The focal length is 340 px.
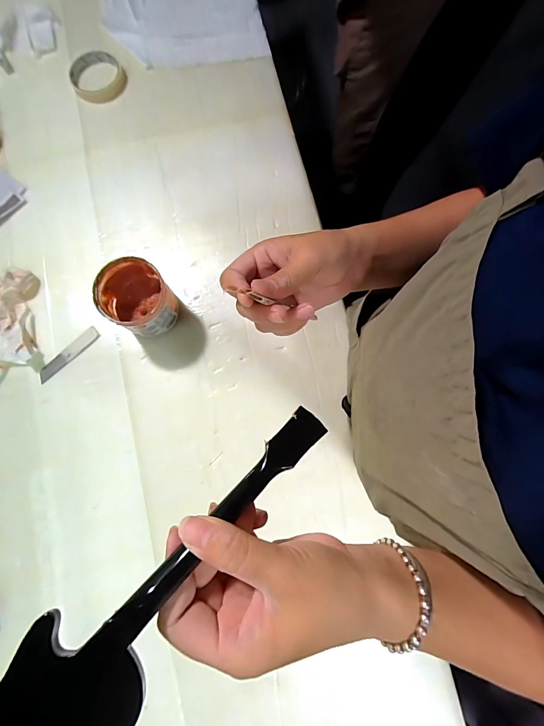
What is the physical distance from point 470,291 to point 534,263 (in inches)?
1.15

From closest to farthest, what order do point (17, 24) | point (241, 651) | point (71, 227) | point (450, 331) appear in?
point (241, 651)
point (450, 331)
point (71, 227)
point (17, 24)

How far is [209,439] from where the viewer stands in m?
0.47

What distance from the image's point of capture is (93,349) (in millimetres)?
487

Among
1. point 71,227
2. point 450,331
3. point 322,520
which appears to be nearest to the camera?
point 450,331

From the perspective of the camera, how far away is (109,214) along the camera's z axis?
52.6cm

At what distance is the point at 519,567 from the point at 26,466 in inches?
21.00

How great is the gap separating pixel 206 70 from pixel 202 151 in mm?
133

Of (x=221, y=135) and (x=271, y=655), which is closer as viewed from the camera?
(x=271, y=655)

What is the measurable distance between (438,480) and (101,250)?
0.55m

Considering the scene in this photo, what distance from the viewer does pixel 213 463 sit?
1.516 ft

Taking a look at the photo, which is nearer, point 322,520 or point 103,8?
point 322,520

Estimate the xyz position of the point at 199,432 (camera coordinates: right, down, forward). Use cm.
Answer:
(-10.0, 9.6, 47.1)

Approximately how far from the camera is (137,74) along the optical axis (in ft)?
1.85

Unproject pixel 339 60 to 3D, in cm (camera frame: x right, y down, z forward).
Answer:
(12.6, -56.7, 63.7)

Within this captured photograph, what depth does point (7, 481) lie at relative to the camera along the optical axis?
45.2 cm

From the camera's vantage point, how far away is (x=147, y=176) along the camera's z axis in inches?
21.03

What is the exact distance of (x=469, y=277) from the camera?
0.621 ft

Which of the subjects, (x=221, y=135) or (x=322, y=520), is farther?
(x=221, y=135)

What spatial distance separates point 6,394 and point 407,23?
805 mm

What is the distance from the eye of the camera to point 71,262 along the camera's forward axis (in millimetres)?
517

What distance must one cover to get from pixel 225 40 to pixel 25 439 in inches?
27.43

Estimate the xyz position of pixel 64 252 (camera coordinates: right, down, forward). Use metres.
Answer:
(-0.316, -0.168, 0.518)
